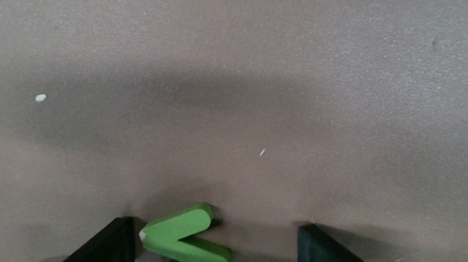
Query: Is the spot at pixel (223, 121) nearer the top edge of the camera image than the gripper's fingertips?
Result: Yes.
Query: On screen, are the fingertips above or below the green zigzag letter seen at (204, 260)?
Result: In the image, the fingertips are above the green zigzag letter seen at (204, 260).
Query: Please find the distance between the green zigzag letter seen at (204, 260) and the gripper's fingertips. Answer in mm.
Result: The fingertips are 34 mm from the green zigzag letter seen at (204, 260).
